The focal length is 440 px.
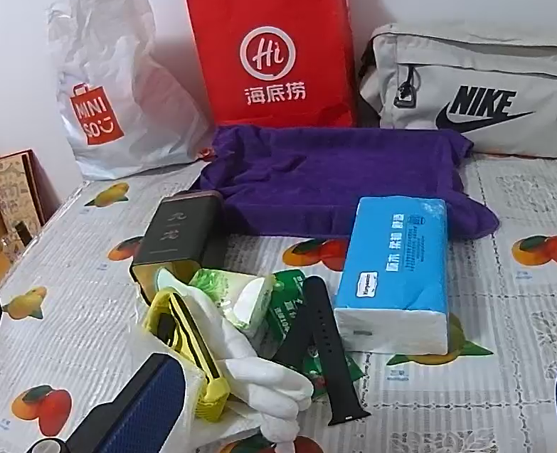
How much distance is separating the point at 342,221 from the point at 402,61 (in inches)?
11.01

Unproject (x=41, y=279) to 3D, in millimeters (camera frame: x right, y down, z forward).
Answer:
(-335, 70, 544)

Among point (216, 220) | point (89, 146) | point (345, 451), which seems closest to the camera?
point (345, 451)

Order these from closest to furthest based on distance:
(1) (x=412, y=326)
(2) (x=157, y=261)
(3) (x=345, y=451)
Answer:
(3) (x=345, y=451) → (1) (x=412, y=326) → (2) (x=157, y=261)

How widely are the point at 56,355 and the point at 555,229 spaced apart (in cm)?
57.7

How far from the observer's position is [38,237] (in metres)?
0.643

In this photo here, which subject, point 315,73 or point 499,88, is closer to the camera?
point 499,88

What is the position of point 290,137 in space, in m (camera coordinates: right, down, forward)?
(0.016, -0.135, 0.661)

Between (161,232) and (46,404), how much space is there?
221mm

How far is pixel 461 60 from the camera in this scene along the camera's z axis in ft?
1.798

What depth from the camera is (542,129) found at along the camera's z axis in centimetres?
53.0

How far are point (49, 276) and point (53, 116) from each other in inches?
20.09

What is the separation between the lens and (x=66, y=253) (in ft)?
1.918

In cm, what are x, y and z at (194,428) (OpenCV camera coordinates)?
(-6.9, 15.0, 30.4)

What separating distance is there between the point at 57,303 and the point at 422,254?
43.5 cm

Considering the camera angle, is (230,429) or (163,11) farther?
(163,11)

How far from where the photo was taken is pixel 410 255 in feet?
1.167

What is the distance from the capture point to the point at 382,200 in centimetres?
42.9

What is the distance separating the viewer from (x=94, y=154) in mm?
698

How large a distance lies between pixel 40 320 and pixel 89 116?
0.327 metres

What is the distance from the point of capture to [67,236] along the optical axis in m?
0.621

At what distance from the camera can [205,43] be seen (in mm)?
635

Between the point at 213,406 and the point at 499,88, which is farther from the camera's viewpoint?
the point at 499,88
